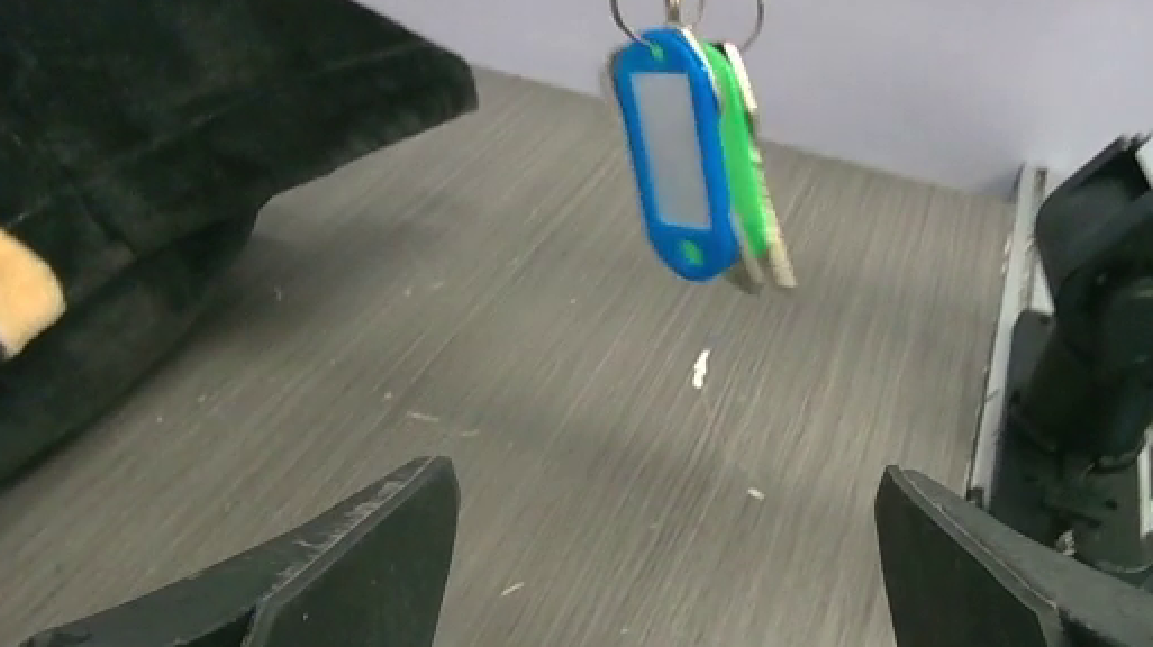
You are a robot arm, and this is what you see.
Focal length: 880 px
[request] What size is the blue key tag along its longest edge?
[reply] It's 1.9 inches long.
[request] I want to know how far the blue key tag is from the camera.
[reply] It's 6.4 inches away.
